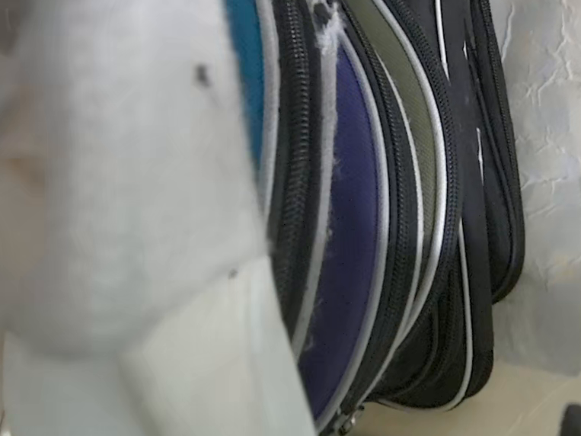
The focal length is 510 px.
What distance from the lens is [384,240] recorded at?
195mm

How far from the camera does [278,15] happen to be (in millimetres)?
163

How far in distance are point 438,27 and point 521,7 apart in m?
0.068

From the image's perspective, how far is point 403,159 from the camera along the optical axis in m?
0.200

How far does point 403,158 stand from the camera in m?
0.200

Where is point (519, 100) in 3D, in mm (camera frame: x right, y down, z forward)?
(134, -64, 275)

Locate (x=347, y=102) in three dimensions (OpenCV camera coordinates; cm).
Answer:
(2.1, -4.0, 18.2)

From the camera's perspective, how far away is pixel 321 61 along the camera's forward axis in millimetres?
171

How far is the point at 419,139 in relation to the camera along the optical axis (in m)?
0.211

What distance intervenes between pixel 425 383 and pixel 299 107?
177 mm

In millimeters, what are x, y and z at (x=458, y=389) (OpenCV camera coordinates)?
(90, 84, 271)

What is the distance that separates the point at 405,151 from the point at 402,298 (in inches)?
2.20

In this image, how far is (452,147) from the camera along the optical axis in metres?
0.218

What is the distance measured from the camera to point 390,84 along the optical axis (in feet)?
0.656

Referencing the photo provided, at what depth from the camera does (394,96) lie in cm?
20.1
